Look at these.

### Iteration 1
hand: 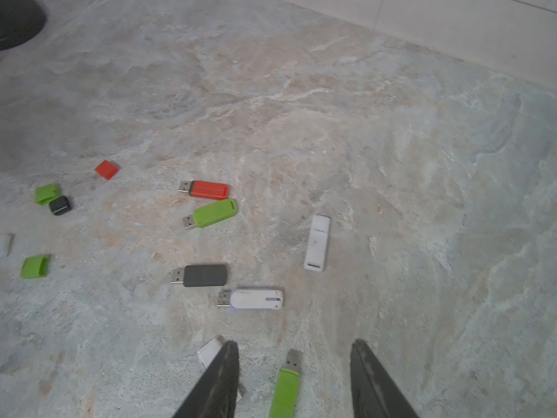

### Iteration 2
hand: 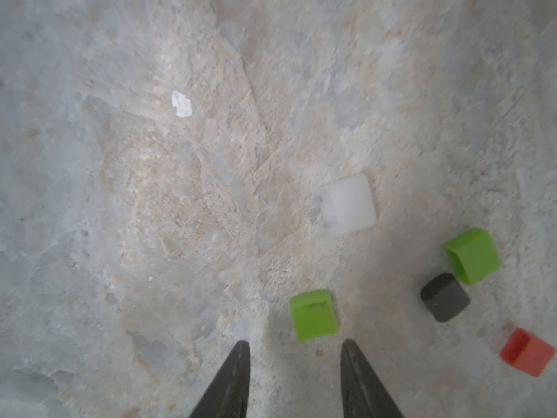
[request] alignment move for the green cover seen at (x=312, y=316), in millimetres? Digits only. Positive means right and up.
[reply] (7, 0)
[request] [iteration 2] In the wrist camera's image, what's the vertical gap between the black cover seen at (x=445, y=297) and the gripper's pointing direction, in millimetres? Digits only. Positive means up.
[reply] 4

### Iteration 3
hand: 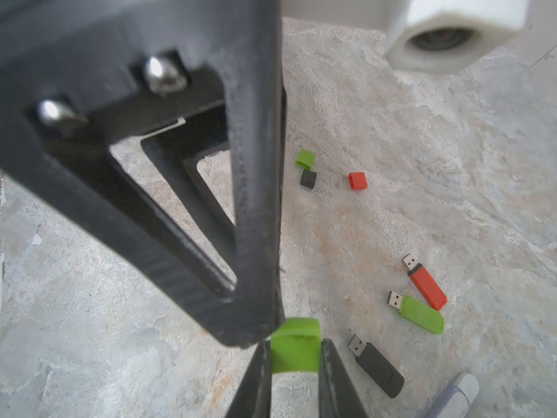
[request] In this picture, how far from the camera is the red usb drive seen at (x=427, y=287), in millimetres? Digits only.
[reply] 244
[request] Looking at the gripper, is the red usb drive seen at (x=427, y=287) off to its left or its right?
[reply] right
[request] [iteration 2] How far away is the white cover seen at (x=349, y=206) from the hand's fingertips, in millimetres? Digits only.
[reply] 56
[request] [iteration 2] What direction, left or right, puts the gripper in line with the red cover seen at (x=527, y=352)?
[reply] right
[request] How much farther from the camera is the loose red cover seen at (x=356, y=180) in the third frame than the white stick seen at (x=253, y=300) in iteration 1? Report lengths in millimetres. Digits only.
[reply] 39
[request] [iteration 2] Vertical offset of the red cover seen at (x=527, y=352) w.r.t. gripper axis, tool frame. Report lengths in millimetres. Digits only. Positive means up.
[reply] -24
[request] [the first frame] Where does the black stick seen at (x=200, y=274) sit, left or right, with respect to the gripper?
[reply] left
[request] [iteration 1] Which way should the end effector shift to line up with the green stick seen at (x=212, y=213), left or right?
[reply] left
